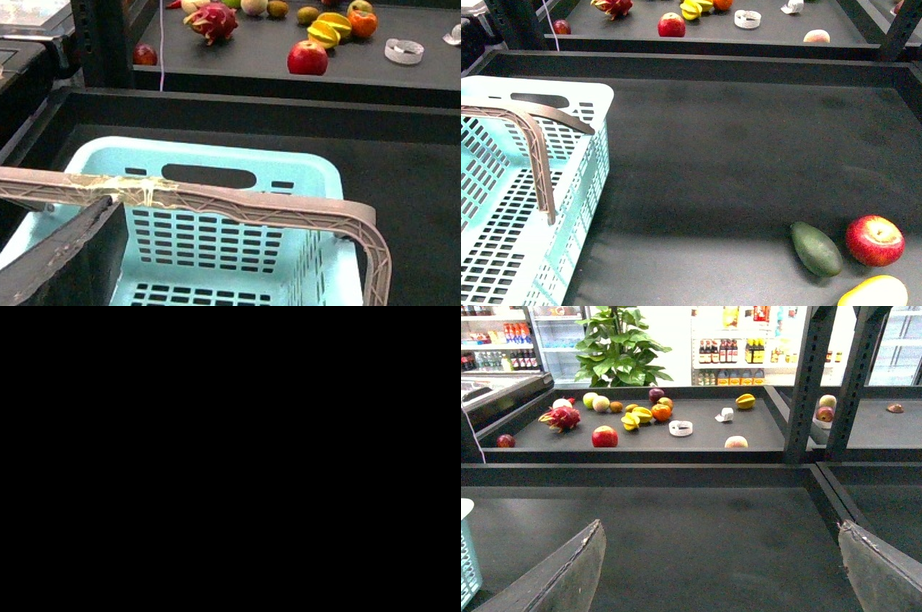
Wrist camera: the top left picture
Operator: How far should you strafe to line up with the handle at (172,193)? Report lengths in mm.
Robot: Close to 64 mm to the left.
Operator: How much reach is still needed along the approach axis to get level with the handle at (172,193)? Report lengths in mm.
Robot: About 143 mm.
